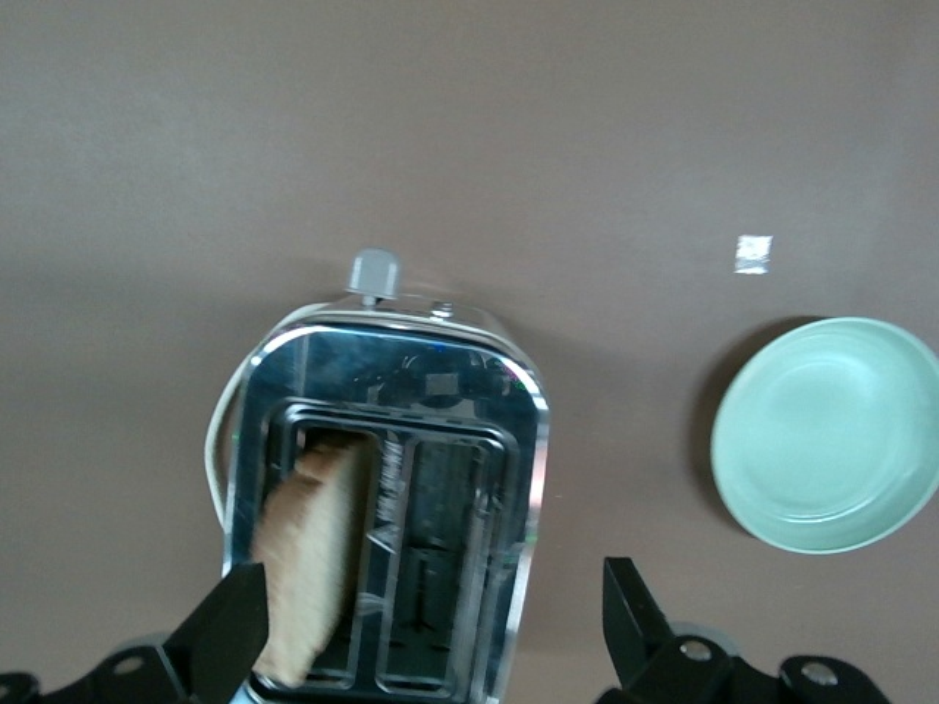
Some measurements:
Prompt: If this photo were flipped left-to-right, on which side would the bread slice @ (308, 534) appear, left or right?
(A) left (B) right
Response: (B) right

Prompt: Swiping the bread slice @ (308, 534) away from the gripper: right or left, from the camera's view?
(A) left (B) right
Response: (A) left

